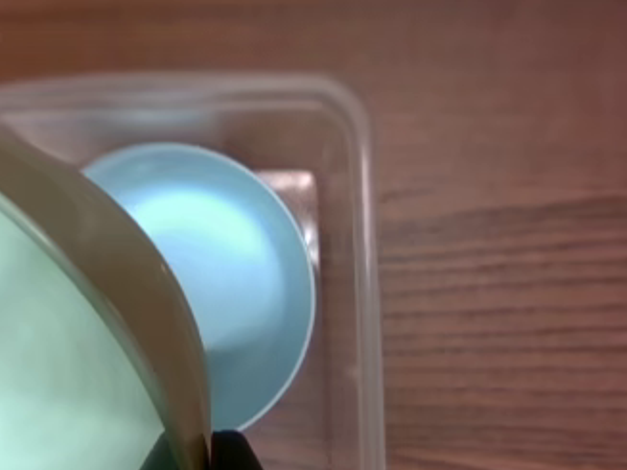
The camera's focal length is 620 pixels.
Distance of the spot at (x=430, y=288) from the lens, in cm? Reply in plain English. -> The camera sees the spot at (x=430, y=288) at a depth of 30.3 centimetres.
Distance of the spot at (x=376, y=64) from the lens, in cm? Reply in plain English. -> The camera sees the spot at (x=376, y=64) at a depth of 31.3 centimetres.
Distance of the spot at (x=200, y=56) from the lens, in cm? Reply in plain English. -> The camera sees the spot at (x=200, y=56) at a depth of 31.3 centimetres.
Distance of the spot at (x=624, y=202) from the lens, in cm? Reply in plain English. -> The camera sees the spot at (x=624, y=202) at a depth of 30.8 centimetres.
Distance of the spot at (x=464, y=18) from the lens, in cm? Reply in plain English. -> The camera sees the spot at (x=464, y=18) at a depth of 31.5 centimetres.
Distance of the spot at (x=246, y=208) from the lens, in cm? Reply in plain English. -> The camera sees the spot at (x=246, y=208) at a depth of 27.6 centimetres.
